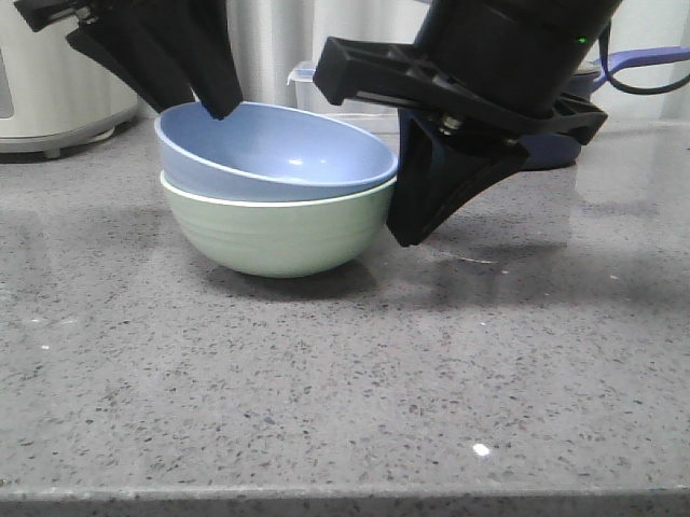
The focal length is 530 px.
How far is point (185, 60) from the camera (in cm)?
27.4
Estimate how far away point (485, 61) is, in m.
0.208
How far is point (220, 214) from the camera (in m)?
0.247
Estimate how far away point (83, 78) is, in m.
0.544
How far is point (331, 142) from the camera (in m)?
0.353
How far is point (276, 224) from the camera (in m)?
0.245
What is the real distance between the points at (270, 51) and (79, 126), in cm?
30.0
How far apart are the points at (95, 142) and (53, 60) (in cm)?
11.4
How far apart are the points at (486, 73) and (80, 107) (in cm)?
47.0
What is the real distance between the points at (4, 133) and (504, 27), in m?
0.483
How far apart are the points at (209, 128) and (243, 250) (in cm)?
11.3
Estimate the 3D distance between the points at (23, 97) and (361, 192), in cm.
40.2
